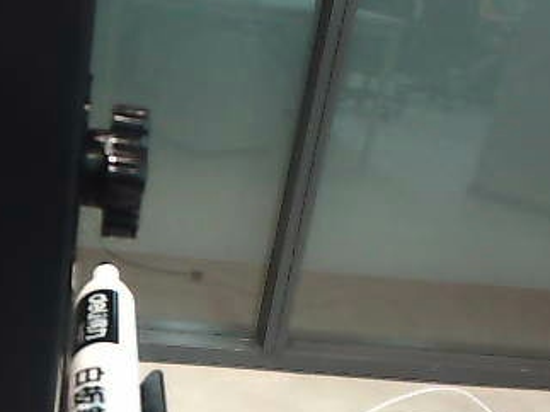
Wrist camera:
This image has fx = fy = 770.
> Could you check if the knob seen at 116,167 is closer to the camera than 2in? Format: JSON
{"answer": false}
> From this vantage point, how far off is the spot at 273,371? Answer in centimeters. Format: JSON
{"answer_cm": 194.5}
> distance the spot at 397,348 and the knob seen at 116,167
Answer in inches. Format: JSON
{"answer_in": 76.7}
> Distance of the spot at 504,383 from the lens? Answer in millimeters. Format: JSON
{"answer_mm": 2084}
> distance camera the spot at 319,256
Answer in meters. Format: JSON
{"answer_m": 1.859}
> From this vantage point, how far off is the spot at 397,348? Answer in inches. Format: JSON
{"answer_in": 78.8}
